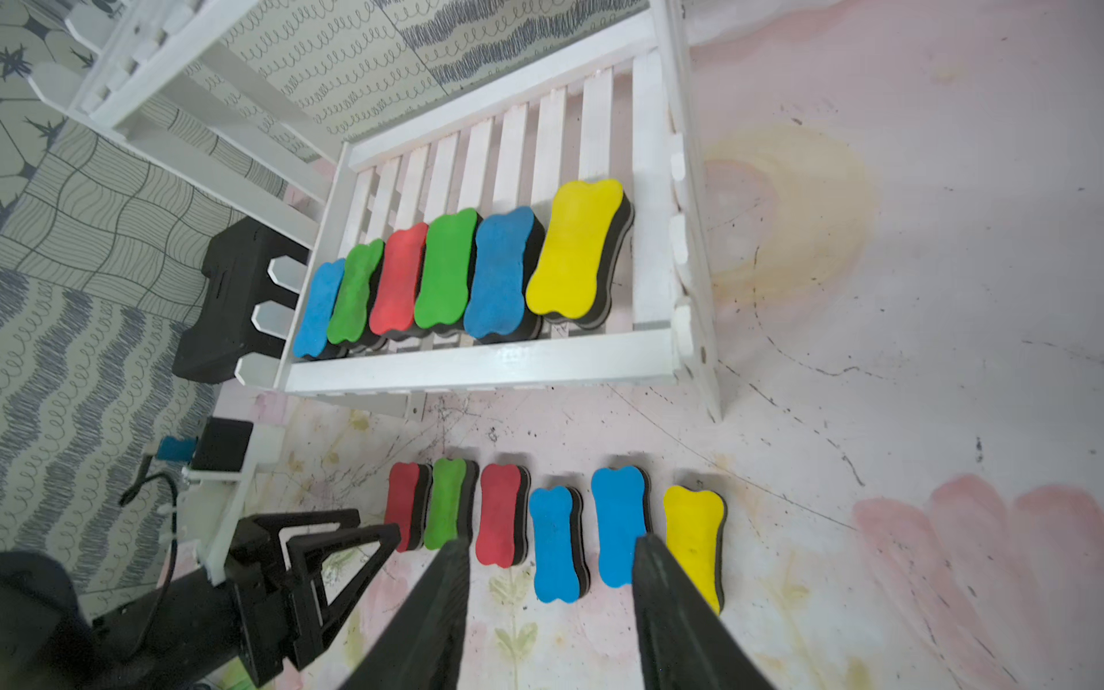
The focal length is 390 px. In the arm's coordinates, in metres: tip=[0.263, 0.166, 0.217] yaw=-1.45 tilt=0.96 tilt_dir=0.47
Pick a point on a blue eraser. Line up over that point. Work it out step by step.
Blue eraser: pixel (618, 487)
Spot straight below the gripper: (676, 537)
Gap right in the picture ≈ -0.037 m
Gap up in the picture ≈ 0.030 m
Picture right, in the arm's axes = (cos(yaw), sin(yaw)) = (cos(-1.45), sin(-1.45)) = (0.121, -0.993)
Picture up, in the arm's axes = (-sin(yaw), cos(yaw)) = (0.993, 0.121)
Move = gap right * picture right + gap up * picture up = -0.037 * (0.121, -0.993) + 0.030 * (0.993, 0.121) = (0.025, 0.040) m
Goal = tip + move = (0.263, 0.166) + (0.025, 0.040) = (0.288, 0.206) m
Length of the move = sqrt(0.025^2 + 0.040^2) = 0.047 m
Lined up to begin with (within 0.02 m)? 0.047 >= 0.02, so no
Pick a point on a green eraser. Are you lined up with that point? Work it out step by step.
Green eraser: pixel (454, 472)
Spot straight below the gripper: (676, 537)
Gap right in the picture ≈ -0.185 m
Gap up in the picture ≈ 0.045 m
Picture right, in the arm's axes = (cos(yaw), sin(yaw)) = (cos(-1.45), sin(-1.45)) = (0.121, -0.993)
Picture up, in the arm's axes = (-sin(yaw), cos(yaw)) = (0.993, 0.121)
Move = gap right * picture right + gap up * picture up = -0.185 * (0.121, -0.993) + 0.045 * (0.993, 0.121) = (0.022, 0.189) m
Goal = tip + move = (0.263, 0.166) + (0.022, 0.189) = (0.285, 0.355) m
Length of the move = sqrt(0.022^2 + 0.189^2) = 0.190 m
Lined up (within 0.02 m)? 0.190 >= 0.02, so no
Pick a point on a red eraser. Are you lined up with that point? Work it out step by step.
Red eraser: pixel (397, 295)
Spot straight below the gripper: (676, 537)
Gap right in the picture ≈ -0.130 m
Gap up in the picture ≈ 0.127 m
Picture right, in the arm's axes = (cos(yaw), sin(yaw)) = (cos(-1.45), sin(-1.45)) = (0.121, -0.993)
Picture up, in the arm's axes = (-sin(yaw), cos(yaw)) = (0.993, 0.121)
Move = gap right * picture right + gap up * picture up = -0.130 * (0.121, -0.993) + 0.127 * (0.993, 0.121) = (0.110, 0.144) m
Goal = tip + move = (0.263, 0.166) + (0.110, 0.144) = (0.373, 0.310) m
Length of the move = sqrt(0.110^2 + 0.144^2) = 0.181 m
Lined up (within 0.02 m)? 0.181 >= 0.02, so no
